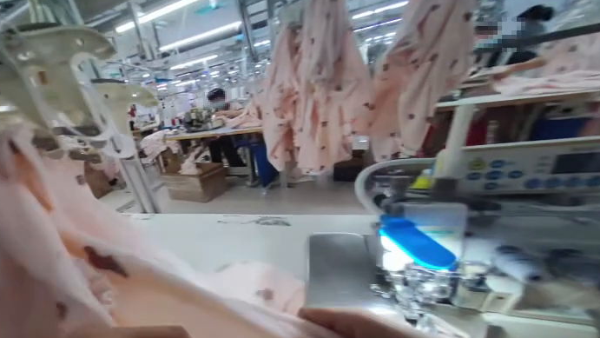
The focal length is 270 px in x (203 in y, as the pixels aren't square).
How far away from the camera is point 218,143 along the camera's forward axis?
311.8 cm

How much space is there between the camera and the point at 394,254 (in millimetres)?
311

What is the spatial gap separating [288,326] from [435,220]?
0.187 metres

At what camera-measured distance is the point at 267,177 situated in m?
2.679

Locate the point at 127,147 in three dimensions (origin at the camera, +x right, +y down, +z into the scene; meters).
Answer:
(-0.205, -0.043, 0.301)

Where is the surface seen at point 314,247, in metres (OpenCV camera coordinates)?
(0.024, 0.156, 0.431)

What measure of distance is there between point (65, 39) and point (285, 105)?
5.593ft

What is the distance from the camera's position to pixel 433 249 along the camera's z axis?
10.76 inches

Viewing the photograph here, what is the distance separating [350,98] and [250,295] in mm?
1439

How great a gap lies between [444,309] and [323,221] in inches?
16.51

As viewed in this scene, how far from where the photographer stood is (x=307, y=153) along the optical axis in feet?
6.239

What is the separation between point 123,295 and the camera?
0.167 m

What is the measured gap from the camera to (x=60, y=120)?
8.52 inches

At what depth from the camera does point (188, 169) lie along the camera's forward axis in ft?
8.160

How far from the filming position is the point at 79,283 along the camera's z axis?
0.437 ft

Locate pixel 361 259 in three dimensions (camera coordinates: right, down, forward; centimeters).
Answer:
(8.1, 16.4, 41.0)
